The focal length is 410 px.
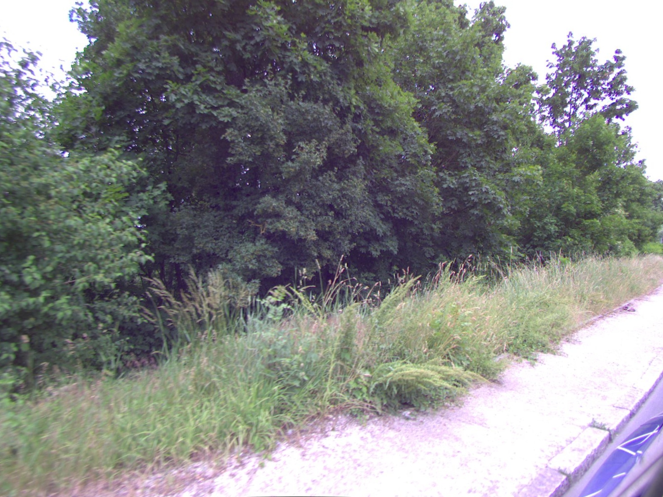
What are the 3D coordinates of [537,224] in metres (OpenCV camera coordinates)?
(9.75, -1.12, 20.41)

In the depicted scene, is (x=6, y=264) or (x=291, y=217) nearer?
(x=6, y=264)

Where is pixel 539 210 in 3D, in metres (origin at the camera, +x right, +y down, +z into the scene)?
(9.95, -1.78, 20.65)

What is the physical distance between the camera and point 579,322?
23.3 feet

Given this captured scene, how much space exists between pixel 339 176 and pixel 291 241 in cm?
172

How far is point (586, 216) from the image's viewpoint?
63.8 feet

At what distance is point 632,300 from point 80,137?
1341 cm

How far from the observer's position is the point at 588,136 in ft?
65.1

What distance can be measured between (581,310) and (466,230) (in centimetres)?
419

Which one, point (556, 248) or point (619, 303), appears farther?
point (556, 248)

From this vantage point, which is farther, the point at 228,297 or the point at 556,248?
the point at 556,248

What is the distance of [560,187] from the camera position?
1942 centimetres

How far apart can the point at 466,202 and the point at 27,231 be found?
10780 millimetres

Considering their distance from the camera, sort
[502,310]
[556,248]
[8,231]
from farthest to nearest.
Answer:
[556,248]
[502,310]
[8,231]

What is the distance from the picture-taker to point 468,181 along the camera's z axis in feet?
36.9

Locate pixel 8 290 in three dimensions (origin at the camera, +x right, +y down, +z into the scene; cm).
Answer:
(-275, 34, 330)

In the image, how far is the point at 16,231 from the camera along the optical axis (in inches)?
129

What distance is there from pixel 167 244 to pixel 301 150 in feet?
10.1

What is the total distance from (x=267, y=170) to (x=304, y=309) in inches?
192

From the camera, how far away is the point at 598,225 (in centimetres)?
1875

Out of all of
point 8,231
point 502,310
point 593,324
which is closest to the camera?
point 8,231

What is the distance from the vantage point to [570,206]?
762 inches

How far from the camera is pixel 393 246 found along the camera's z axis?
11.0m
